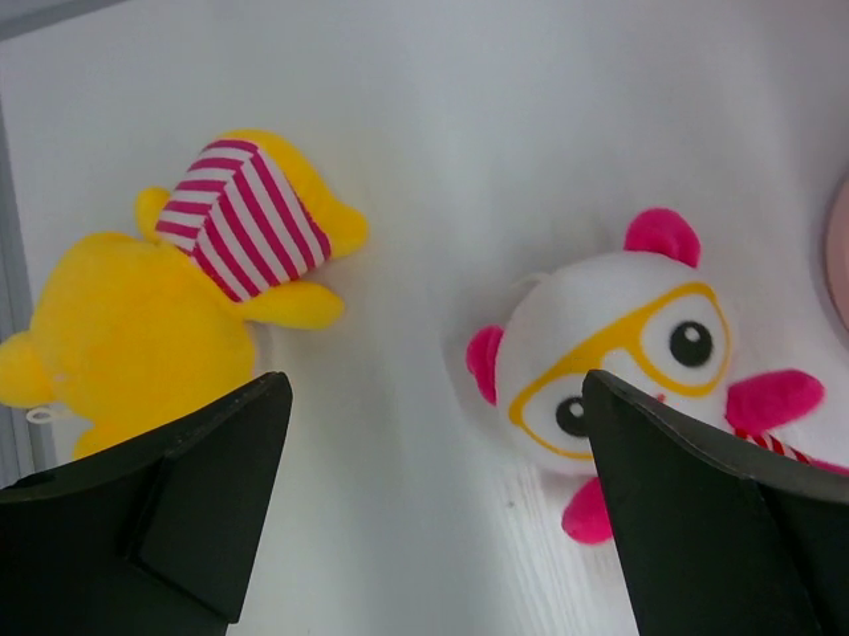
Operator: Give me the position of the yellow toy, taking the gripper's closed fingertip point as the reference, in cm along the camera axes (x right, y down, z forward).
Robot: [-13.8, -1.0, 9.0]
